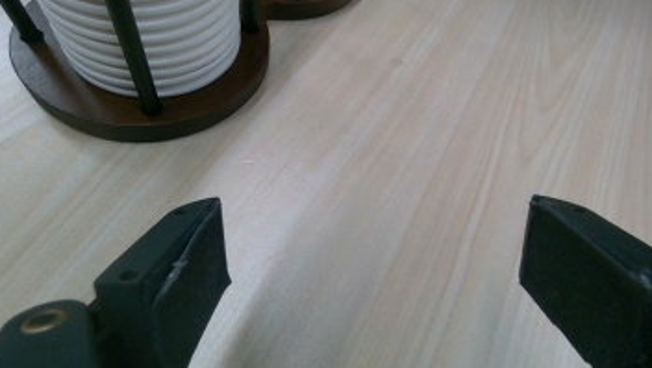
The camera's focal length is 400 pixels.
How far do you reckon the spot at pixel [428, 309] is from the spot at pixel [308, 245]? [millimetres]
approximately 50 mm
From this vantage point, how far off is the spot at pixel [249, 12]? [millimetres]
approximately 184 mm
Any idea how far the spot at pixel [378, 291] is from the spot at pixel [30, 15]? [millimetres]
approximately 189 mm
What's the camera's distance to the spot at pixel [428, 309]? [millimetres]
approximately 145 mm
